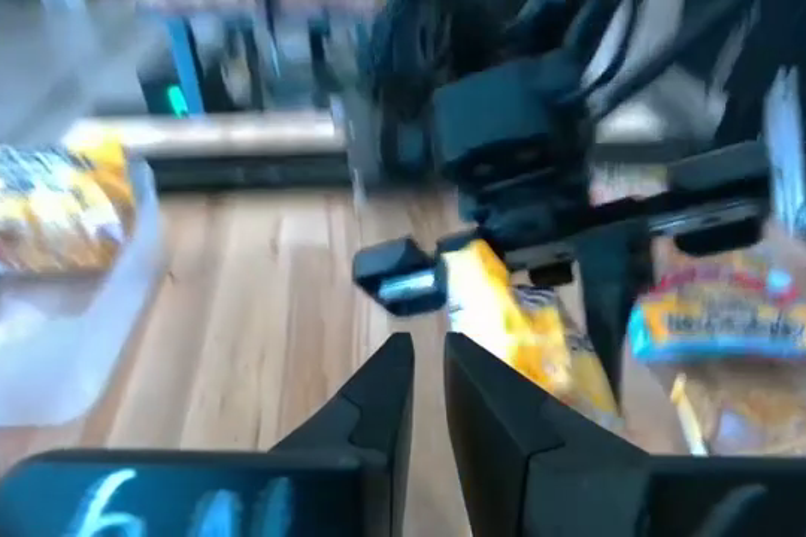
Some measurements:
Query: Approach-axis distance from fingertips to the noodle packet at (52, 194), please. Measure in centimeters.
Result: About 25.1 cm, forward only.
